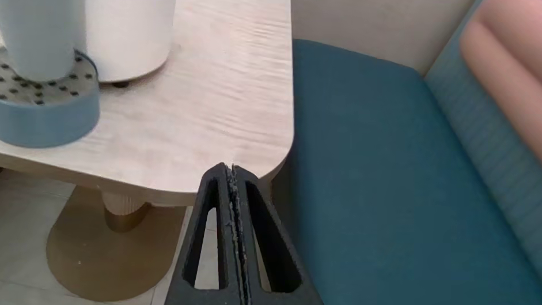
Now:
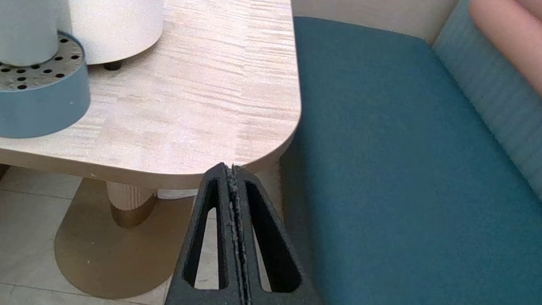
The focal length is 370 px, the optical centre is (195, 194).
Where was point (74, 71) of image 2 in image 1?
[87, 90]
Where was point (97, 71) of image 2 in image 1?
[107, 88]
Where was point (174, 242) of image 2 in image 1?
[164, 249]
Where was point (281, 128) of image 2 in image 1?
[274, 154]
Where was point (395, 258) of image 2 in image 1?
[374, 279]
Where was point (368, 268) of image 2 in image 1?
[348, 287]
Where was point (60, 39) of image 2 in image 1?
[76, 58]
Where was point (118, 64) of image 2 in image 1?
[126, 83]
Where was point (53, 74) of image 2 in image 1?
[68, 91]
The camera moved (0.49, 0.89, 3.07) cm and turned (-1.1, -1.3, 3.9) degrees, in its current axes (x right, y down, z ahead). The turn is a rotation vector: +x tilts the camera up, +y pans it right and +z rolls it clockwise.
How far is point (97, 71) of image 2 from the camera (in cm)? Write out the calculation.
Same point in image 1: (107, 88)
Lens distortion: small
Corrected for the turn = (107, 88) rotated by (1.1, 1.3, -3.9) degrees = (108, 87)
Disparity in y = 87 − 71 = 16 px
Pixels from centre = 87 − 194 = -107 px
Depth = (focal length × move down − pixels from centre × move ahead) / disparity = (370 × 0.89 − (-107) × 3.07) / 16 = (329.3 − (-328.49)) / 16 = 657.79 / 16 = 41.1 cm
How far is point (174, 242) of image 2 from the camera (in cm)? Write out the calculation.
Same point in image 1: (164, 249)
Lens distortion: small
Corrected for the turn = (164, 249) rotated by (1.1, 1.3, -3.9) degrees = (176, 243)
Disparity in x = 176 − 174 = 2 px, too small to triangulate
Depth by eye ≈ 109.3 cm
